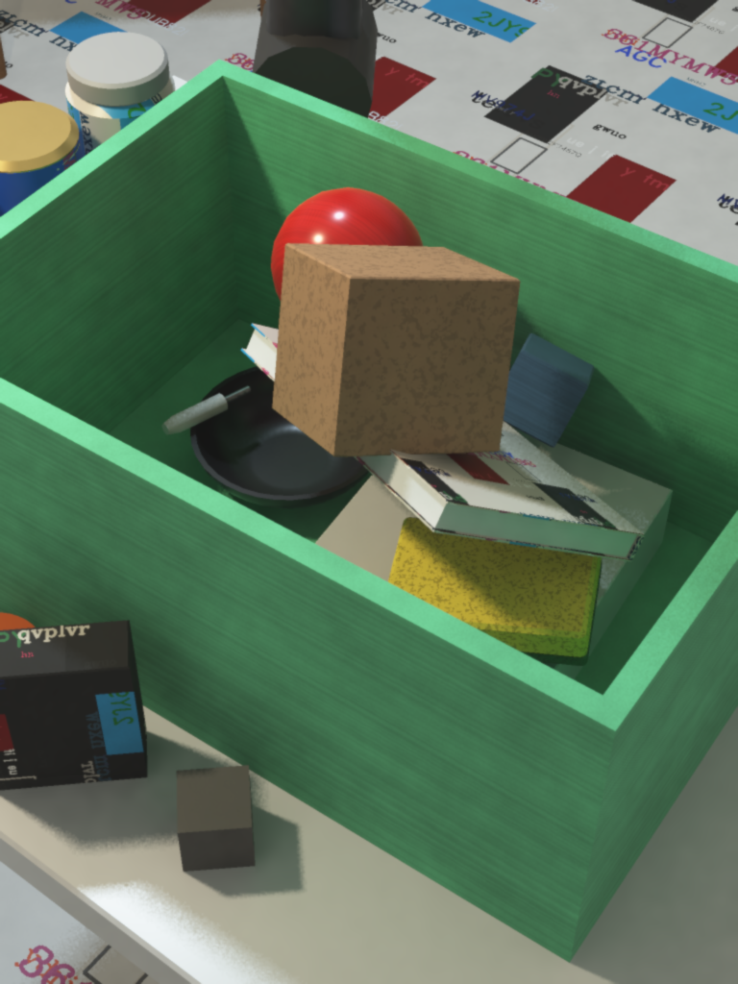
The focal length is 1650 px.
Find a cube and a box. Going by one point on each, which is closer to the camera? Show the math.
Cube: at (545, 389), depth: about 80.5 cm
Box: at (394, 349), depth: about 68.0 cm
Comparison: 68.0 < 80.5
Closer: box
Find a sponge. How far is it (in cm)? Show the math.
Position in the image: (504, 589)
Opposite edges: (391, 571), (594, 614)
Size in pixels = sqrt((594 - 391)^2 + (614 - 571)^2) = 208 px
Physical size: about 9.5 cm
Distance = focal length * physical size / size in pixels = 1650 * 9.5 / 208 = 75.4 cm
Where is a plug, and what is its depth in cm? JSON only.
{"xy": [201, 411], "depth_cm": 87.4}
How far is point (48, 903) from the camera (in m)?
1.40
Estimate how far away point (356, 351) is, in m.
0.67
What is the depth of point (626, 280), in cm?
78.6
